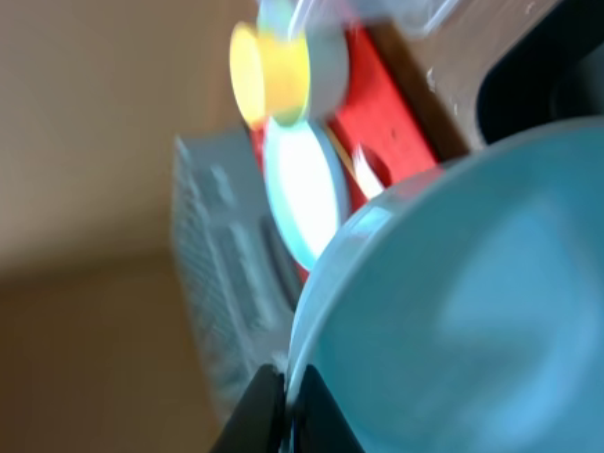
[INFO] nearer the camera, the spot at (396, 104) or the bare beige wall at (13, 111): the spot at (396, 104)
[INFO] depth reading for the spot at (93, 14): 0.60 m
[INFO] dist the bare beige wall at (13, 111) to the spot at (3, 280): 0.75 m
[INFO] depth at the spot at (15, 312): 1.22 m
